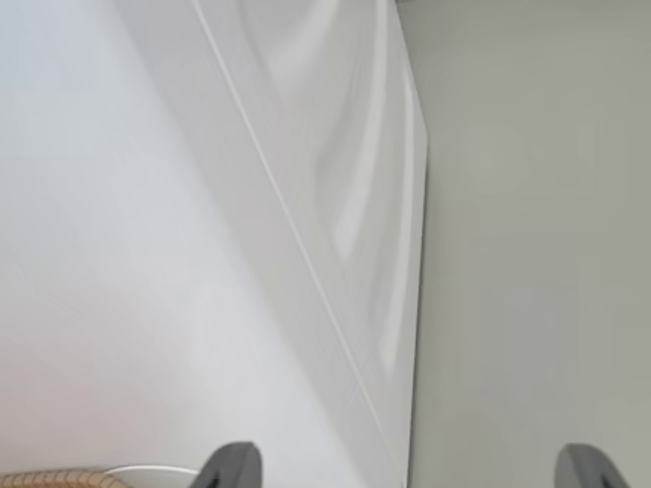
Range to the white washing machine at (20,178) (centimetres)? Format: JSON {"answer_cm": 24.4}
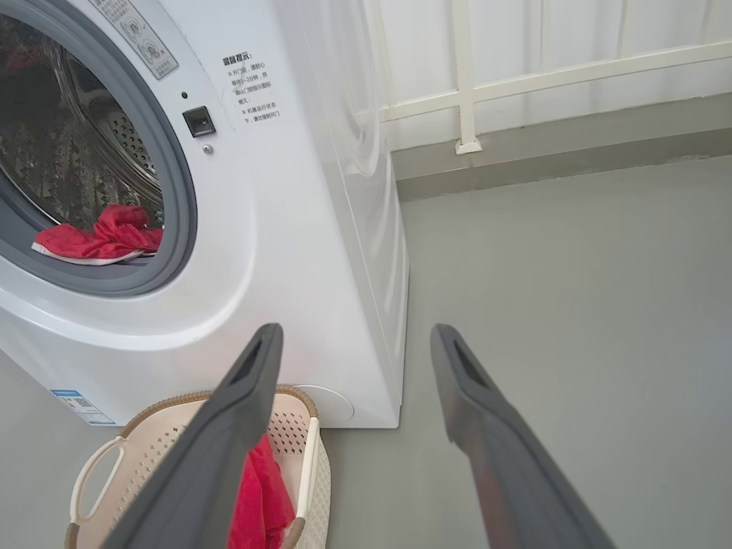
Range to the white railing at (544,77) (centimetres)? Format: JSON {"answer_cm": 94.1}
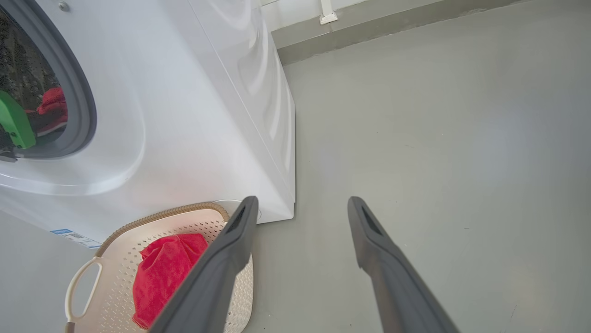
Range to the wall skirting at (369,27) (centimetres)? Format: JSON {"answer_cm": 80.8}
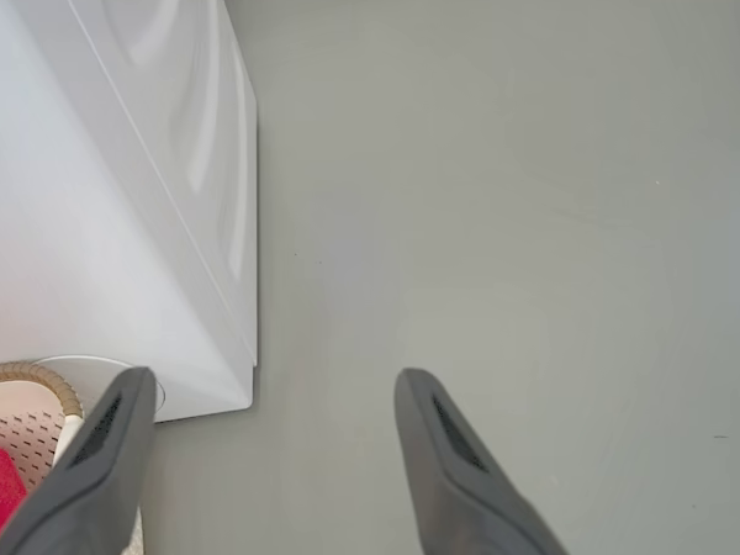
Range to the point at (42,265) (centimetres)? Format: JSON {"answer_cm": 29.9}
